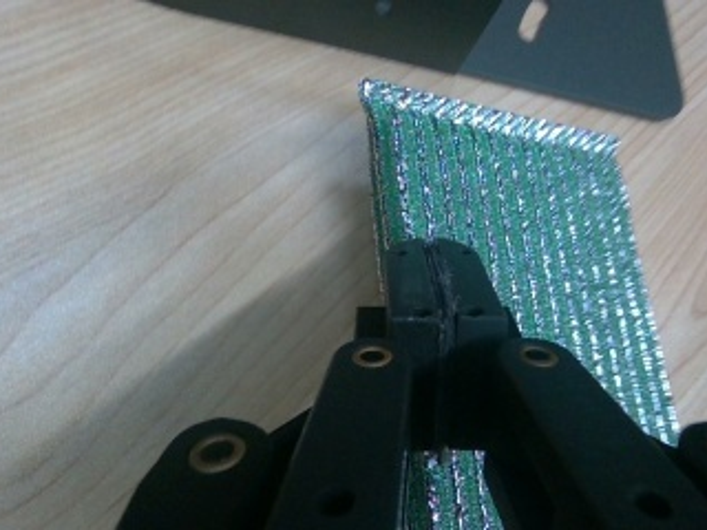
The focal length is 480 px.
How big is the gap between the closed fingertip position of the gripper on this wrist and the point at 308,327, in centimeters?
3.4

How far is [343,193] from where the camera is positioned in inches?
5.60

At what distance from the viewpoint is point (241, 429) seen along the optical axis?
63 mm

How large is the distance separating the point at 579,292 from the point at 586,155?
0.053 m

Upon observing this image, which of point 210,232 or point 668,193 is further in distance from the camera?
point 668,193

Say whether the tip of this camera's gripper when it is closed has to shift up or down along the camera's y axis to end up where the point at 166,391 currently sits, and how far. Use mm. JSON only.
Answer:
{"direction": "down", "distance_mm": 23}

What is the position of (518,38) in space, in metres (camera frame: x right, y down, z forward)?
(0.062, -0.085, 0.176)

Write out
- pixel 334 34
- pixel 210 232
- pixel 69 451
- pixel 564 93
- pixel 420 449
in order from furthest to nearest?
1. pixel 564 93
2. pixel 334 34
3. pixel 210 232
4. pixel 69 451
5. pixel 420 449

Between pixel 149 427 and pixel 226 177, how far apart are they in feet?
0.220

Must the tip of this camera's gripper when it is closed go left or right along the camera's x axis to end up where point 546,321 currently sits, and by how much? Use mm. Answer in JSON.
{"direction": "right", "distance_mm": 35}

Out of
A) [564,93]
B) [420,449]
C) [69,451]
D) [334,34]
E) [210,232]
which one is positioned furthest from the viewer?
[564,93]

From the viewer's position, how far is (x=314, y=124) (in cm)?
14.7

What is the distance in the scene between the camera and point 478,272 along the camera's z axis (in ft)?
0.308

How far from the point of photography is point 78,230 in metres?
0.123

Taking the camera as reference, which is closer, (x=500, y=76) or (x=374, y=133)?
(x=374, y=133)

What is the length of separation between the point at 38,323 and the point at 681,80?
244mm

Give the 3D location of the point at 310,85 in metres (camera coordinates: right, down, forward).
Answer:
(-0.013, -0.056, 0.151)

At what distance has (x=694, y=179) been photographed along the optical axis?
0.178 m

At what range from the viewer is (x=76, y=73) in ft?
0.446

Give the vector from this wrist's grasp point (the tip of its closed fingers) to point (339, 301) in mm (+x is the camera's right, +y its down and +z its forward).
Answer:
(-20, 2, 20)

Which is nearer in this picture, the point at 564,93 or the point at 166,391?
the point at 166,391

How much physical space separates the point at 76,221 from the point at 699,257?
0.657 ft

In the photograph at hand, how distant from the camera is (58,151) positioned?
0.421ft

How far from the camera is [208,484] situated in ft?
0.179

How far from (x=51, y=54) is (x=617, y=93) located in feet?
0.622

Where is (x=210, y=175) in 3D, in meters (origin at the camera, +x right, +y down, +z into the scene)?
(-0.039, -0.025, 0.135)
